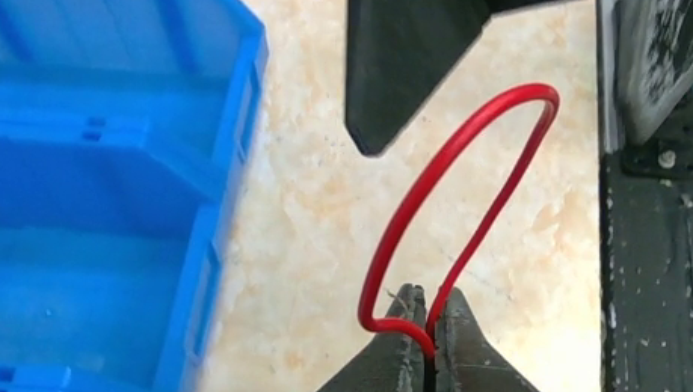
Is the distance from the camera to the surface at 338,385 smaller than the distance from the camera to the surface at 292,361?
yes
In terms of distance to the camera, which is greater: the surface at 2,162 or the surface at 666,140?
the surface at 666,140
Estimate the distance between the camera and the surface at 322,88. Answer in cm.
56.2 centimeters
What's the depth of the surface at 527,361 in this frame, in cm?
43.2 centimeters
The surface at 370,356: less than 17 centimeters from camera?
yes
